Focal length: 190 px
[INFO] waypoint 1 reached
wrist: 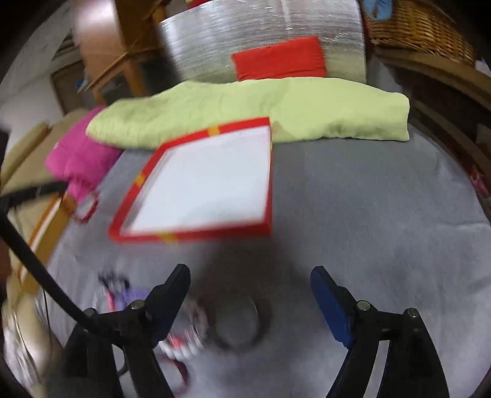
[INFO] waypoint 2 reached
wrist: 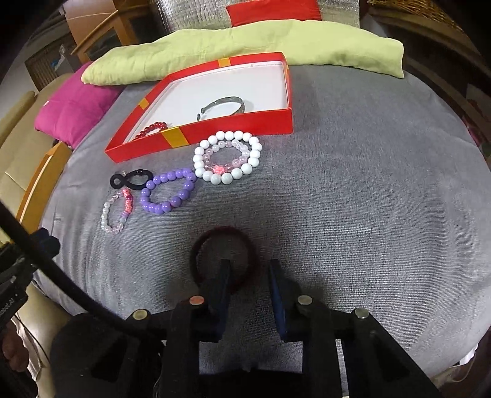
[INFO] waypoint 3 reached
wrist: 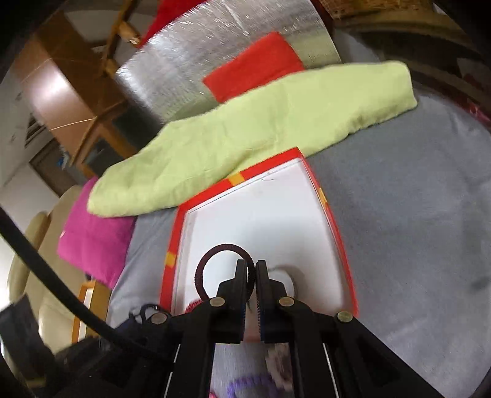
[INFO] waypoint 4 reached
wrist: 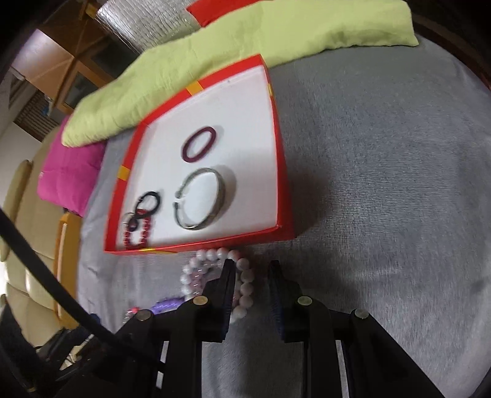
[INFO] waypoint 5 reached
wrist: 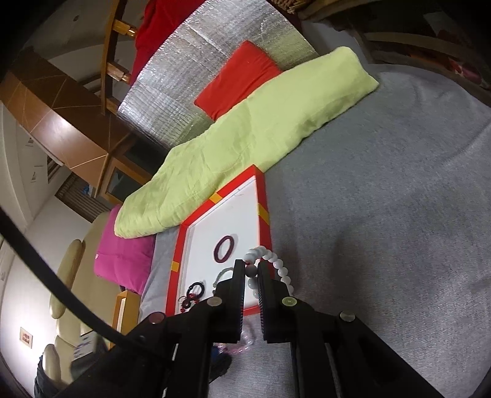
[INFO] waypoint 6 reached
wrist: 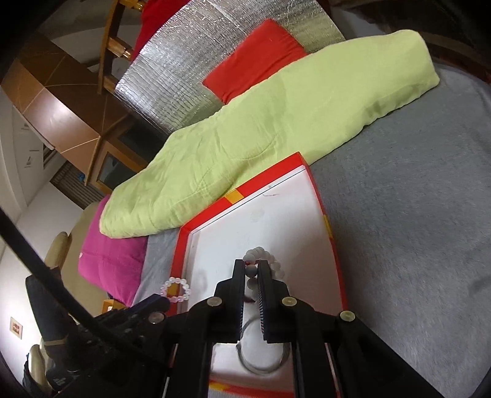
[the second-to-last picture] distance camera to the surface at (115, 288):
26.7 inches
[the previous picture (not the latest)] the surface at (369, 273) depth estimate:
5.8 inches
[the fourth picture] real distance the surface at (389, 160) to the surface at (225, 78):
10.3 inches
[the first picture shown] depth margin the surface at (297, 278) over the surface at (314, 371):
2.4 inches
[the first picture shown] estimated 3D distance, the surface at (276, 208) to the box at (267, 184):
1.5 inches
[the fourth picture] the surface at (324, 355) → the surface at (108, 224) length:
12.1 inches
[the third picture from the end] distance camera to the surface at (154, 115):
11.7 inches
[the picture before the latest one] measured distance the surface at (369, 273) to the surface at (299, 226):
4.6 inches
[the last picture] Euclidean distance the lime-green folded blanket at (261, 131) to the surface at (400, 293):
11.1 inches
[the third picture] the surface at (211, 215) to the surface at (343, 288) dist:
10.2 inches
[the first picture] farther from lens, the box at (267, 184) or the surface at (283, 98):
the surface at (283, 98)
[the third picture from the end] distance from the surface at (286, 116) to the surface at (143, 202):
8.2 inches
